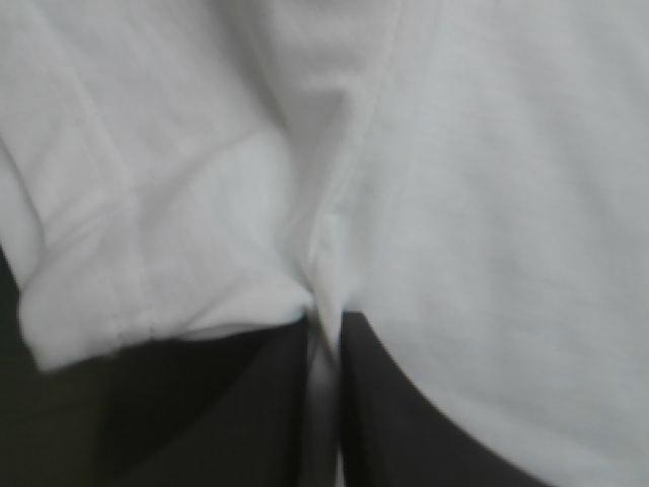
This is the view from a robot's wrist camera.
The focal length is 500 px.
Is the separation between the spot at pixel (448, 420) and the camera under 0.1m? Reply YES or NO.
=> YES
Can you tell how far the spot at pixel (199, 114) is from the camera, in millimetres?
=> Measured from the camera, the spot at pixel (199, 114) is 125mm away.
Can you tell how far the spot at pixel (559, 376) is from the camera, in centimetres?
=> The distance between the lens and the spot at pixel (559, 376) is 11.8cm.
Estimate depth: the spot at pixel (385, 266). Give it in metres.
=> The distance from the camera to the spot at pixel (385, 266) is 0.119m.
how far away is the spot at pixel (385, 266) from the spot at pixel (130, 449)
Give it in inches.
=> The distance of the spot at pixel (130, 449) from the spot at pixel (385, 266) is about 2.8in.
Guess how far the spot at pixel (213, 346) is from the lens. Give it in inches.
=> The range from the camera to the spot at pixel (213, 346) is 4.5in.
